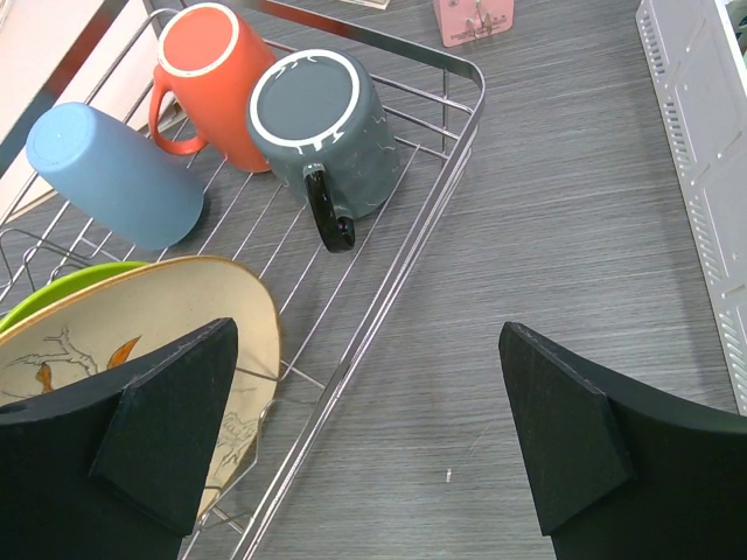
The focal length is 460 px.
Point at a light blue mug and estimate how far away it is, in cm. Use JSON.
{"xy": [133, 187], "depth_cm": 30.2}
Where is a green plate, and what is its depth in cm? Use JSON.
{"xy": [63, 282], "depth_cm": 24.0}
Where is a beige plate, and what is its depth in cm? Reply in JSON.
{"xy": [123, 317], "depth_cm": 19.5}
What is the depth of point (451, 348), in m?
0.326
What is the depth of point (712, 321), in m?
0.296
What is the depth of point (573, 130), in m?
0.353
